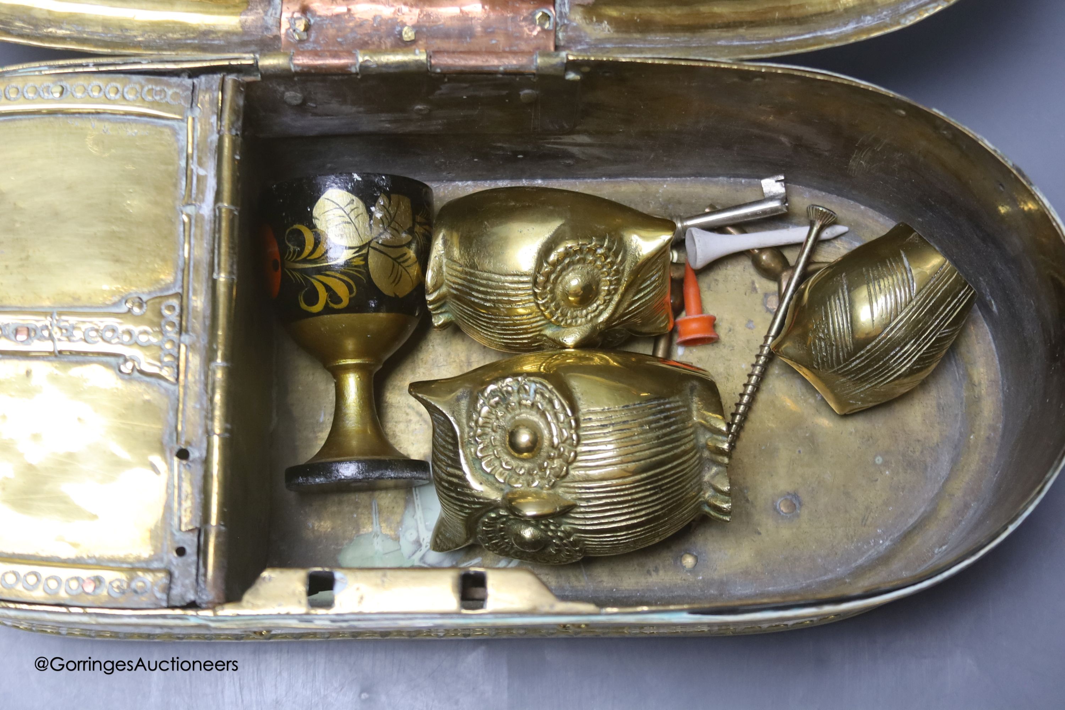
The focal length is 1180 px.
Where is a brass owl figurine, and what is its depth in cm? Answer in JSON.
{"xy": [573, 452], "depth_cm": 34.3}
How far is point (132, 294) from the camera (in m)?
0.342
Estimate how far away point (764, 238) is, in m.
0.400
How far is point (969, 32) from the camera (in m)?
0.430
